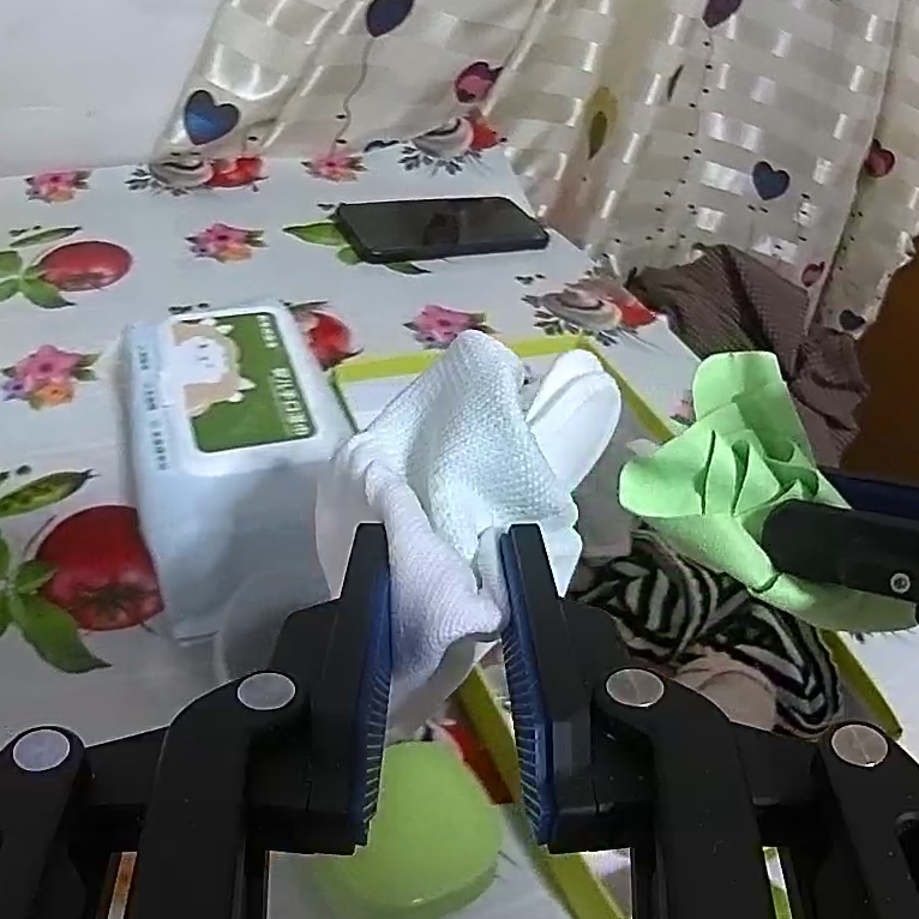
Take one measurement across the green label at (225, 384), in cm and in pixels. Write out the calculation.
Real size ~ 4.7 cm
Endpoints: (184, 397), (291, 364)
Size in pixels = sqrt((291 - 184)**2 + (397 - 364)**2) = 112 px
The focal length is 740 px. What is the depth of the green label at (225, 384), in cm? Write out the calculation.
Distance from the camera = focal length * real size / size in pixels = 740 * 4.7 / 112 = 31.1 cm
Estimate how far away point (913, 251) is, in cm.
88.1
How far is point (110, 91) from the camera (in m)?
0.54
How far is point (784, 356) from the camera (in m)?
0.69
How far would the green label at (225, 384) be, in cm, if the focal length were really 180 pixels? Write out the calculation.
Distance from the camera = focal length * real size / size in pixels = 180 * 4.7 / 112 = 7.6 cm
